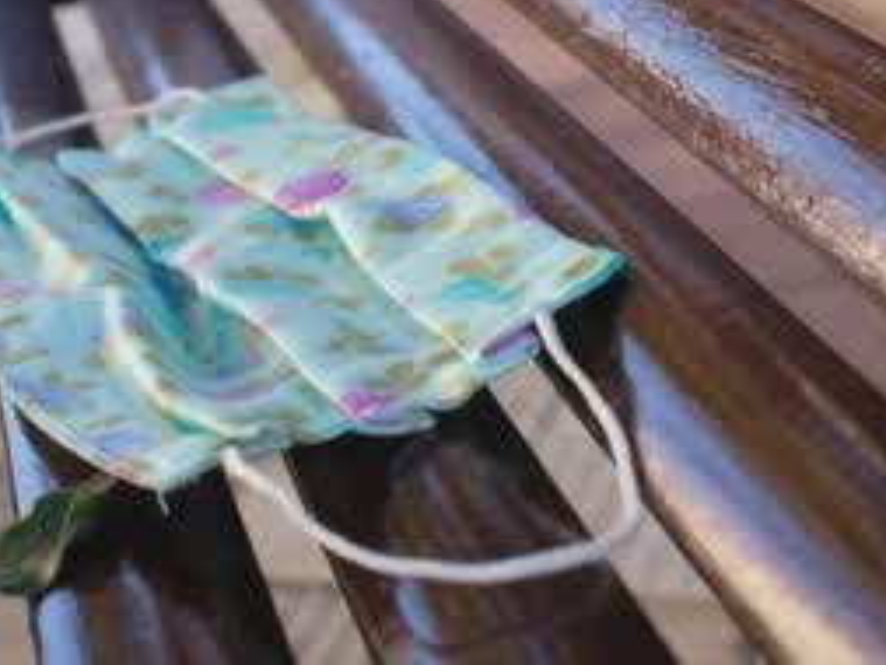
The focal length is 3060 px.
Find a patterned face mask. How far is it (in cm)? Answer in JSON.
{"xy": [243, 292], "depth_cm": 83.4}
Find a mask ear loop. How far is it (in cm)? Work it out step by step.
Location: (502, 565)
Endpoints: (306, 533), (635, 477)
Size in the image = √((635 - 306)² + (533 - 477)²) = 334 px
Real size ≈ 7.6 cm
Distance = focal length · real size / size in the image = 3060 · 7.6 / 334 = 69.6 cm
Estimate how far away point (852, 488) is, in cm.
68.1
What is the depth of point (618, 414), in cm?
73.7
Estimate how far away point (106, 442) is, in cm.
75.9
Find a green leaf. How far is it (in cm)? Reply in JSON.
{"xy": [12, 551], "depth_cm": 73.1}
